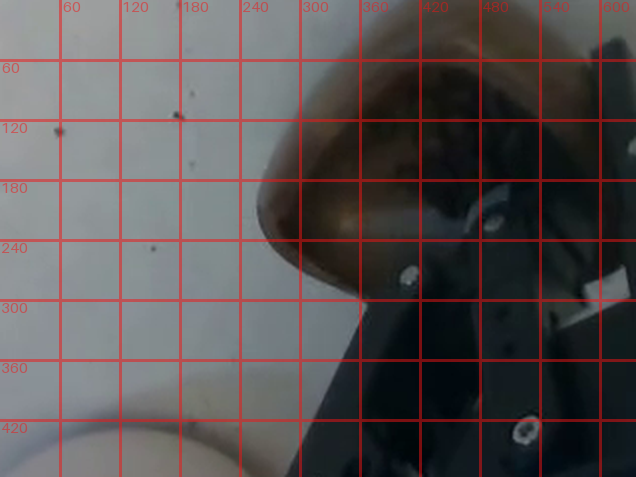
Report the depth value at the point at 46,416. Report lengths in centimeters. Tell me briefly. Measured from the camera, the point at 46,416 is 42 centimeters away.
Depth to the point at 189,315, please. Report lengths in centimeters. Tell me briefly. The z-distance from the camera to the point at 189,315 is 38 centimeters.
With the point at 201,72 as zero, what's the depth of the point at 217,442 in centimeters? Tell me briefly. Depth-wise, the point at 217,442 exceeds the point at 201,72 by 9 centimeters.
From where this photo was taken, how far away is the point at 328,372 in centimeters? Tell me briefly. The distance from the camera to the point at 328,372 is 39 centimeters.
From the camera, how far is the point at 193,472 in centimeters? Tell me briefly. The estimated depth of the point at 193,472 from the camera is 38 centimeters.
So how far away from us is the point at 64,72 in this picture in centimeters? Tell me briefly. The point at 64,72 sits 33 centimeters from the camera.
